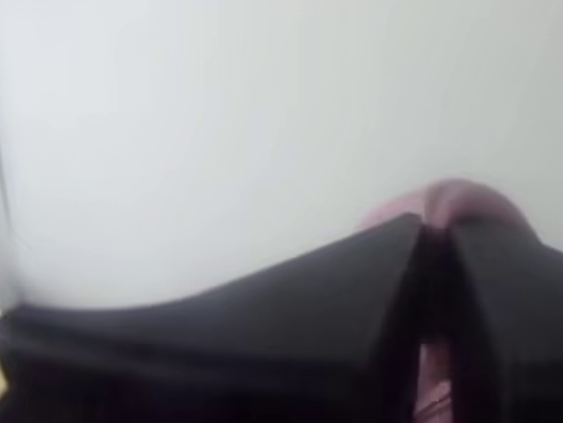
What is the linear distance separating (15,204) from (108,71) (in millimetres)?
474

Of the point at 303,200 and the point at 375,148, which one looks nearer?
the point at 375,148

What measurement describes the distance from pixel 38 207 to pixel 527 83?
0.88 m

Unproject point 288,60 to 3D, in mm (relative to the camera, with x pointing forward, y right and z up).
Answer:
(606, 6, 150)

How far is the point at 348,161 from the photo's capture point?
0.60m

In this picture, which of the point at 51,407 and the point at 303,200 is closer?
the point at 51,407

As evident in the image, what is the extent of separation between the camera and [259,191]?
69.3 cm

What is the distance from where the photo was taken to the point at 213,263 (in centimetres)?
79.0

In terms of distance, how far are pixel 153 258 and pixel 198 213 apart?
0.14m

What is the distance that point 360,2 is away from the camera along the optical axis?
0.53 m

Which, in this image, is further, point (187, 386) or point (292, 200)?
point (292, 200)

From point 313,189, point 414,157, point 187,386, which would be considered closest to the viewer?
point 187,386

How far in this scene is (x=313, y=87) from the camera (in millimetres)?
599

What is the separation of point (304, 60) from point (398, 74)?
104mm

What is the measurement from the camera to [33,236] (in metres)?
1.11

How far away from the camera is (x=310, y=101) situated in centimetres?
60.8

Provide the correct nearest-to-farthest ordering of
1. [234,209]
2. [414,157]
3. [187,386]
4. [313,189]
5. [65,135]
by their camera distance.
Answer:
[187,386] → [414,157] → [313,189] → [234,209] → [65,135]

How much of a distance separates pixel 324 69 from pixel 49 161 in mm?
591

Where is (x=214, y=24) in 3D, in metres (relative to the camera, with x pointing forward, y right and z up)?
(0.652, -0.077, 0.199)

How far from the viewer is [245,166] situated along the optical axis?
0.69m

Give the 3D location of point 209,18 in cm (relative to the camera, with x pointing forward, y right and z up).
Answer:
(65.5, -8.4, 20.6)

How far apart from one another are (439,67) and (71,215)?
2.279ft

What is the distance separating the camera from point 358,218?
62.1cm
